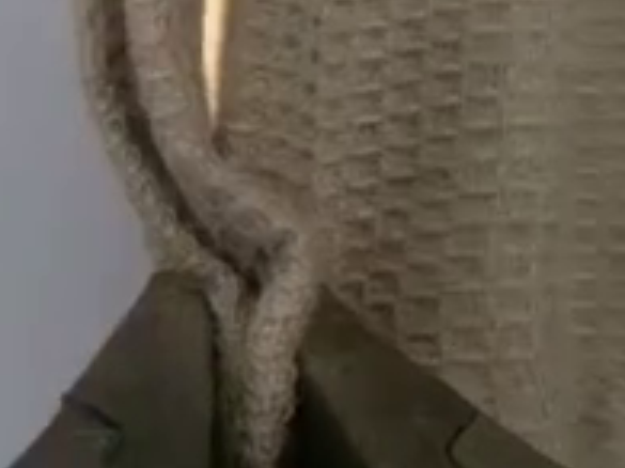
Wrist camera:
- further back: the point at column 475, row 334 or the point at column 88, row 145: The point at column 88, row 145
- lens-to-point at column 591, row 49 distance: 132 millimetres
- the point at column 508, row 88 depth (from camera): 128 millimetres
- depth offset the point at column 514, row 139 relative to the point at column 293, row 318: 34 millimetres
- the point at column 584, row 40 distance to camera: 132 millimetres
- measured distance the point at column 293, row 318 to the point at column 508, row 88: 49 millimetres
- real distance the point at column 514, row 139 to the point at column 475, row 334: 24 millimetres
